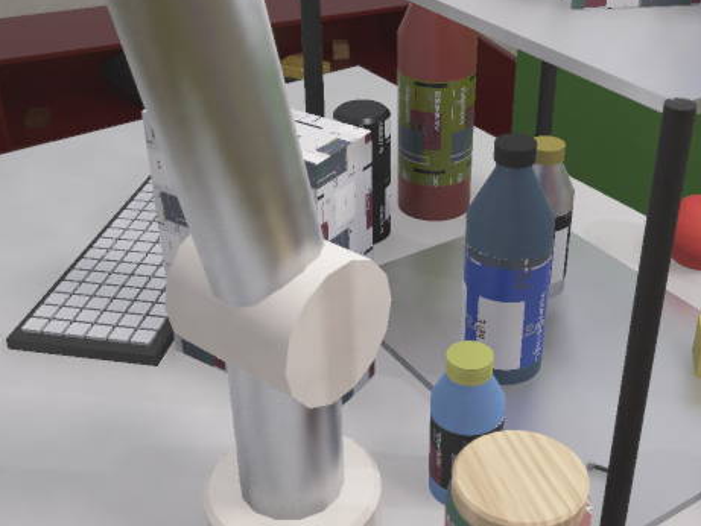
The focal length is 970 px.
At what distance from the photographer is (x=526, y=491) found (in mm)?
489

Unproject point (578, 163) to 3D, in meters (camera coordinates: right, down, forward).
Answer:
(0.357, -0.156, 1.500)

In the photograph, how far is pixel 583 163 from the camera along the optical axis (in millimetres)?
1491

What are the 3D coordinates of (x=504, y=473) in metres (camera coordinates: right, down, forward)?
(0.080, 0.109, 0.500)

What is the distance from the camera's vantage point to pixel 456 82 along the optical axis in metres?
0.91

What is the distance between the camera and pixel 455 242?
36.70 inches

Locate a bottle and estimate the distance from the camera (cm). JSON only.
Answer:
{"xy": [435, 105], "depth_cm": 91.8}

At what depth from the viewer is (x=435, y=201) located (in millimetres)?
973

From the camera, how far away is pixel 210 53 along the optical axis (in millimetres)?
415

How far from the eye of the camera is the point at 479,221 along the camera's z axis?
27.12 inches

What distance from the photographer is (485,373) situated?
1.986ft
